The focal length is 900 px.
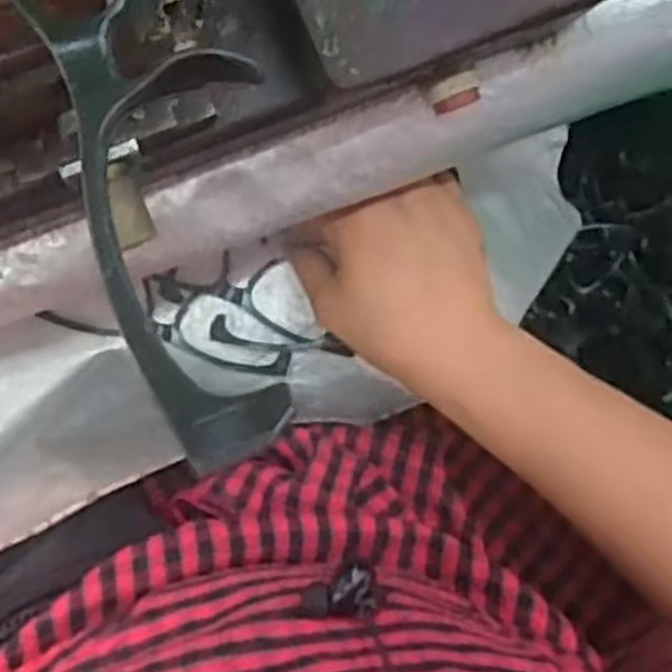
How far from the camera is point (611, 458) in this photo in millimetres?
408

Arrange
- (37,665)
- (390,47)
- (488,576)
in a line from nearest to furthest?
1. (390,47)
2. (37,665)
3. (488,576)

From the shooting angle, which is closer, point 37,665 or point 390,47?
point 390,47

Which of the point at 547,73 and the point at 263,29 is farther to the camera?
the point at 547,73

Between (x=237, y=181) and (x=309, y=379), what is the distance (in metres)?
0.173

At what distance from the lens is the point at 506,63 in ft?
1.276

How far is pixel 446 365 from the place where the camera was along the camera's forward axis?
424mm

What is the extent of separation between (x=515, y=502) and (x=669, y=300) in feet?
3.094

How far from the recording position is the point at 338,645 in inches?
12.05

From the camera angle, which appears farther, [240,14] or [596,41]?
[596,41]

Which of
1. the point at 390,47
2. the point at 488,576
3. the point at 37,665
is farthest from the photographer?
the point at 488,576

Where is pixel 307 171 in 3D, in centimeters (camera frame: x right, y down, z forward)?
(-1.2, -7.1, 38.1)

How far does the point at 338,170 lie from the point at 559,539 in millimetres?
216

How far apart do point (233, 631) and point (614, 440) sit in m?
0.184

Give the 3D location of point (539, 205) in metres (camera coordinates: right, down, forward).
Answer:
(0.156, -0.105, 0.716)

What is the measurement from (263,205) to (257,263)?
14.7 centimetres

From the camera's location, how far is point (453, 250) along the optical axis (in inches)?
17.51

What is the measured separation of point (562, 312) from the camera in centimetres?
115.1

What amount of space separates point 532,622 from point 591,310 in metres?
0.872

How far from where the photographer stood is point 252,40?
320mm

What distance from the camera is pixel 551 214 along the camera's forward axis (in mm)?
729

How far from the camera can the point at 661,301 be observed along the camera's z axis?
133.1cm

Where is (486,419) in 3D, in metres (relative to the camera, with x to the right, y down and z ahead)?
(0.064, 0.033, 0.421)
